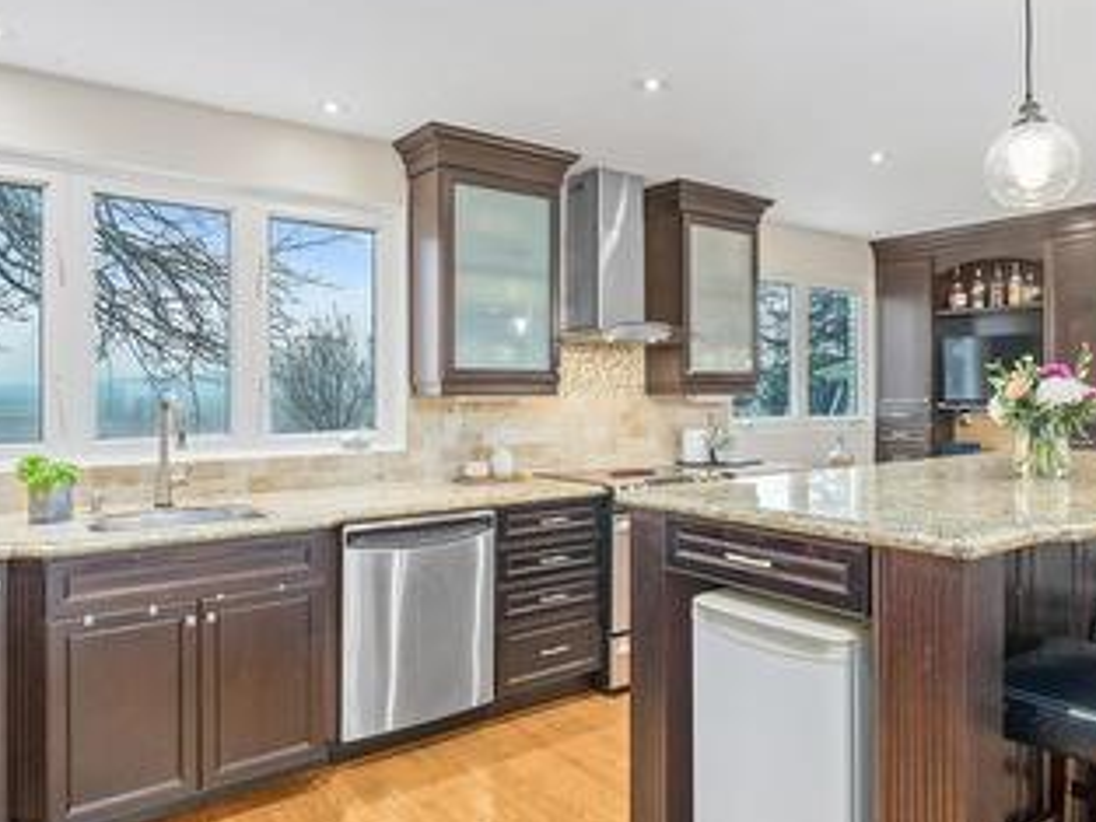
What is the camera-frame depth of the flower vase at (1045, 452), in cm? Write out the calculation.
Edge pixels: (1011, 455), (1072, 455)
Physical span across the view ~ 19.2 cm
Span in pixels = 1072 - 1011 = 61 px
Focal length ~ 850 px
Depth = focal length * physical span / span in pixels = 850 * 19.2 / 61 = 267.5 cm
